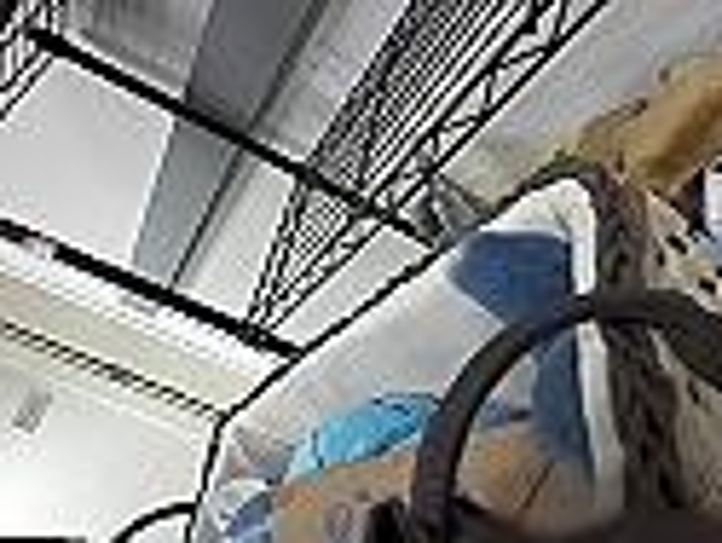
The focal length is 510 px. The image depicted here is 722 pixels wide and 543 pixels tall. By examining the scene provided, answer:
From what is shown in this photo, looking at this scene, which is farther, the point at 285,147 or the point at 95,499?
the point at 95,499

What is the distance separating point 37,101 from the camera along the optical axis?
0.942 meters

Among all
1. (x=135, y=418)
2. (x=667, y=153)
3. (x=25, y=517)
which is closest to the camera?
(x=667, y=153)

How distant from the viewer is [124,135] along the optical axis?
967 millimetres

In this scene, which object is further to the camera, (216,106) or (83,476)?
(83,476)

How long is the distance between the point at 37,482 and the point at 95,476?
247mm

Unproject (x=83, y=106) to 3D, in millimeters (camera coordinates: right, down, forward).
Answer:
(-527, -313, 930)

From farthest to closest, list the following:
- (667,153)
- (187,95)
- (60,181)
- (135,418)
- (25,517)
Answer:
(135,418)
(25,517)
(60,181)
(187,95)
(667,153)

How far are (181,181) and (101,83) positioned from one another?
0.226 m

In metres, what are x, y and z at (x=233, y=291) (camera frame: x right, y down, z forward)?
(-0.354, 0.056, 1.386)

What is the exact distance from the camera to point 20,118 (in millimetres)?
991

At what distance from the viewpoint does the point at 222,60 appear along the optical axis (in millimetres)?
759

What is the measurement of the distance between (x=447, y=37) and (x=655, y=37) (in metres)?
0.246

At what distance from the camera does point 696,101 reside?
52.3 cm

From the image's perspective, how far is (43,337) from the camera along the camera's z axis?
2.419m

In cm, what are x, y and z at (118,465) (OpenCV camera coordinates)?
(-121.2, 96.8, 244.3)

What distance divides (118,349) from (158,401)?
0.344 meters

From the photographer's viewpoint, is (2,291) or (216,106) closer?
(216,106)

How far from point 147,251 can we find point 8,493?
1.784 metres

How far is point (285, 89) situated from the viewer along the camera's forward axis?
2.690 feet

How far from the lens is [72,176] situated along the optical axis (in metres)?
1.104

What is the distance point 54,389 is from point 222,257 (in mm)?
1786

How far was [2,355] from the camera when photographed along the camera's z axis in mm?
2336
